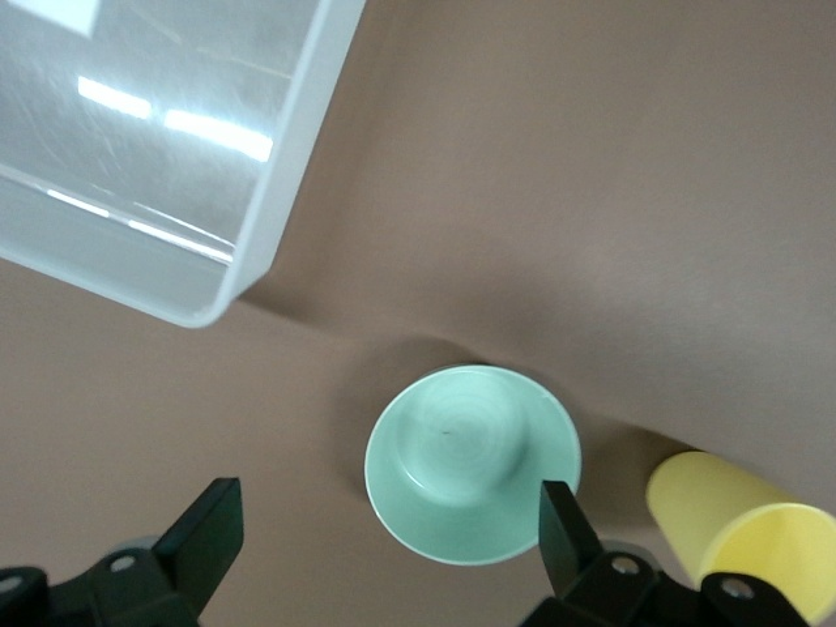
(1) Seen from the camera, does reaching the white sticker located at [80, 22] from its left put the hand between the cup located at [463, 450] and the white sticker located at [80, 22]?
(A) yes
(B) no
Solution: B
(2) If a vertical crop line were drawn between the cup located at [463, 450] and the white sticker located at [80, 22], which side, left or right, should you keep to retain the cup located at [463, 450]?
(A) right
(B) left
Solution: A
